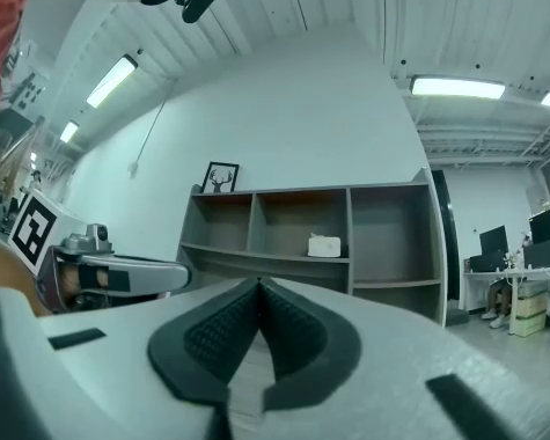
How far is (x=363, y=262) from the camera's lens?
56.3cm

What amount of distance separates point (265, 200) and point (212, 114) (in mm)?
853

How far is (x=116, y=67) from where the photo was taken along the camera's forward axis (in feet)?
2.943

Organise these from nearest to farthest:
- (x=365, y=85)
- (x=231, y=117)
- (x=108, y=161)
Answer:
1. (x=365, y=85)
2. (x=231, y=117)
3. (x=108, y=161)

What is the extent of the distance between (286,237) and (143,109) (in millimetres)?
2388

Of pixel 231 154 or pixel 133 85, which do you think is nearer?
pixel 231 154

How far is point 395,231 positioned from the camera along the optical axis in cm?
54.9

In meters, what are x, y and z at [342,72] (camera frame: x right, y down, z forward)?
(0.419, -0.846, 0.780)

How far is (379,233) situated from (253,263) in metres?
0.466

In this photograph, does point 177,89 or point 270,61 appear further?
point 177,89

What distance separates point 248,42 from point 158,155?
1.258 m

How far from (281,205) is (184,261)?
0.460m

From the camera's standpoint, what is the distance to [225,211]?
0.767 meters

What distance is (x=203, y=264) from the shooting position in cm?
73.4

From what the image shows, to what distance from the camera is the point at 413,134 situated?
589 millimetres

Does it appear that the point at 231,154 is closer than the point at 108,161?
Yes

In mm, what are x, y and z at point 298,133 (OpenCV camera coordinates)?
(117, -411, 771)

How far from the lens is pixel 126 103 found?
1696mm

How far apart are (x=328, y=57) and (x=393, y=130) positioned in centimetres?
73.3

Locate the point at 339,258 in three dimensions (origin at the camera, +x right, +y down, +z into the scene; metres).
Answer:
(0.176, 0.108, 0.468)

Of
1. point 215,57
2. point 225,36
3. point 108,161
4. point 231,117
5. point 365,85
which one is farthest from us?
point 108,161

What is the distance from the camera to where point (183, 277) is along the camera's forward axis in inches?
5.68

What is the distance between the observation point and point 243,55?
1.135 m
